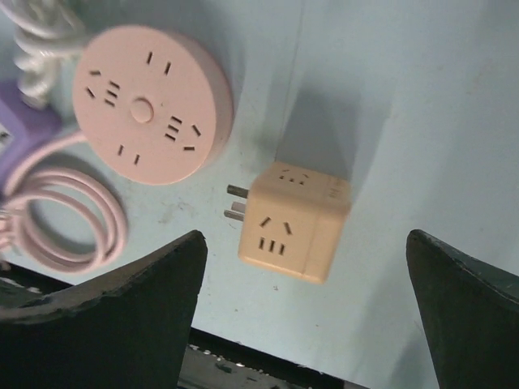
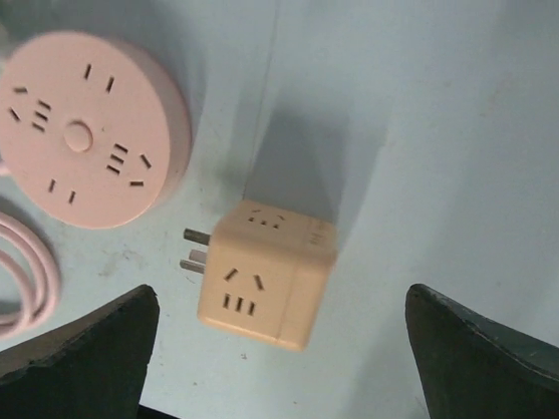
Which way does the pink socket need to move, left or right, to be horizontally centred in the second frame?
right
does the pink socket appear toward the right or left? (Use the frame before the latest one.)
left
